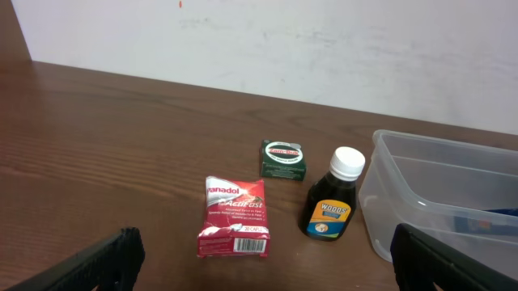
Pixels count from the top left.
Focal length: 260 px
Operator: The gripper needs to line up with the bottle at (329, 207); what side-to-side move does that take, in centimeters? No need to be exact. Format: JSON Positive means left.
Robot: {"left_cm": -7}
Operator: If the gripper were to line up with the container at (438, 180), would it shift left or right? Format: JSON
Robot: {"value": "right"}
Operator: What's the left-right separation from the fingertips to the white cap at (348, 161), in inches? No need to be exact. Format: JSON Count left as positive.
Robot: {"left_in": -3}
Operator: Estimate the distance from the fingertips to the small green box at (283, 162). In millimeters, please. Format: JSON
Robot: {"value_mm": 275}
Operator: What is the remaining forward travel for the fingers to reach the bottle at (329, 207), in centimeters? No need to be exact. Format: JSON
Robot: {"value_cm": 14}
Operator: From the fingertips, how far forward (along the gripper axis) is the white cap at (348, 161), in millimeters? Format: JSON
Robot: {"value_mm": 138}
